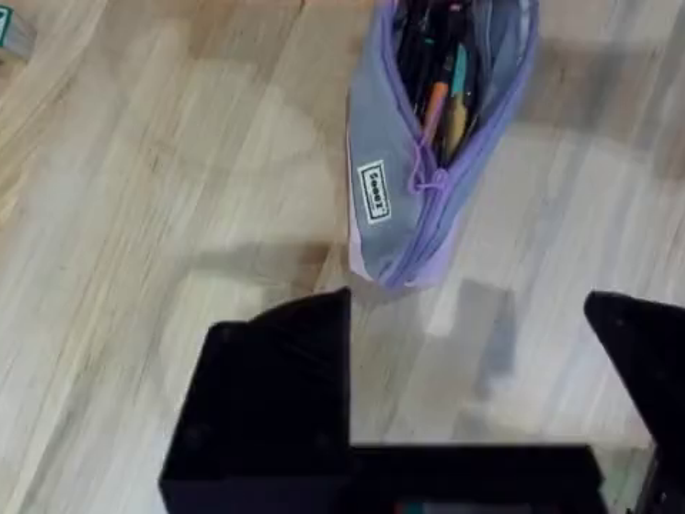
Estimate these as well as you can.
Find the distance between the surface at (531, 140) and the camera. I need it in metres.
Roughly 0.405 metres.
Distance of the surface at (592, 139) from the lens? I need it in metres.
The camera is 0.406 metres from the surface at (592, 139).
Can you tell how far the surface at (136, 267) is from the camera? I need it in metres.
The depth is 0.390 metres.
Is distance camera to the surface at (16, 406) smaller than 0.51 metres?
Yes
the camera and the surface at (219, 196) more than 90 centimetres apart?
No
